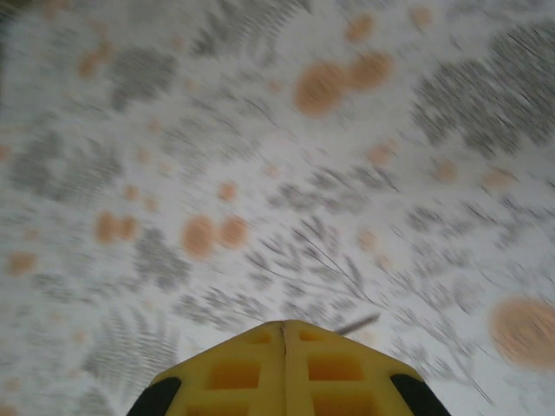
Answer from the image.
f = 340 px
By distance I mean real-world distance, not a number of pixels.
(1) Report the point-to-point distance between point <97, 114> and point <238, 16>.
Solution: ~22.9 centimetres.
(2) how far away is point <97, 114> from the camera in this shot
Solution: ~43.4 centimetres.
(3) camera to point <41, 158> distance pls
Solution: ~49.4 centimetres.
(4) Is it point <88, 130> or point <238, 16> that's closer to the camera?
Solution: Point <238, 16>.
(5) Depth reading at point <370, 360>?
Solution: ~6.8 centimetres.
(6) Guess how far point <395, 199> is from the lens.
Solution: ~23.5 centimetres.
